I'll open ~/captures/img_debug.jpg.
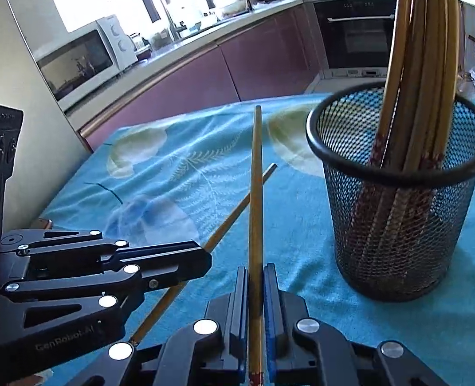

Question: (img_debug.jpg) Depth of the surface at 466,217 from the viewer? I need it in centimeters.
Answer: The surface at 466,217 sits about 14.1 centimeters away.

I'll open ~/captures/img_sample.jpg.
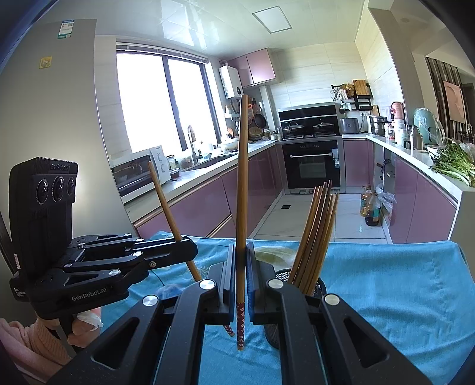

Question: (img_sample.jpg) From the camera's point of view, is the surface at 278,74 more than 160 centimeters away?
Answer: yes

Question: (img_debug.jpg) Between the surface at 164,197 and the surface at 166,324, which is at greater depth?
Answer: The more distant is the surface at 164,197.

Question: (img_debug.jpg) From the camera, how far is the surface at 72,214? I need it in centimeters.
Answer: That's 34.7 centimeters.

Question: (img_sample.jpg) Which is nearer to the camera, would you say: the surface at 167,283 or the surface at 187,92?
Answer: The surface at 167,283, I think.

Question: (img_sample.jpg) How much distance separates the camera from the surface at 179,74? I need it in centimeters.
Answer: Roughly 167.3 centimeters.

